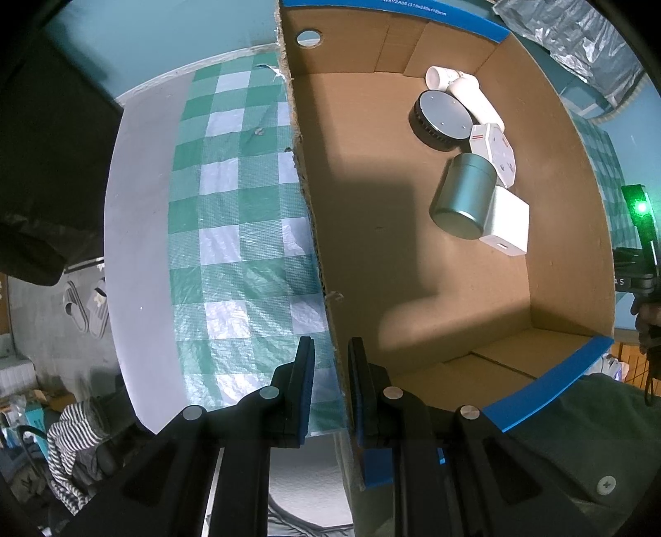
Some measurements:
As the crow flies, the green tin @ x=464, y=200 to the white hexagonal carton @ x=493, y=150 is 6.8 cm.
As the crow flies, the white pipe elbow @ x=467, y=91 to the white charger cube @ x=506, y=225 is 13.4 cm.
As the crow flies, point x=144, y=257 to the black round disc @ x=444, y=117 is 29.2 cm.
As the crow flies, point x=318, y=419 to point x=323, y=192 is 18.6 cm.
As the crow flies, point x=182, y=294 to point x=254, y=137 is 14.7 cm.
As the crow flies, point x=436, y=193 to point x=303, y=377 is 19.0 cm.
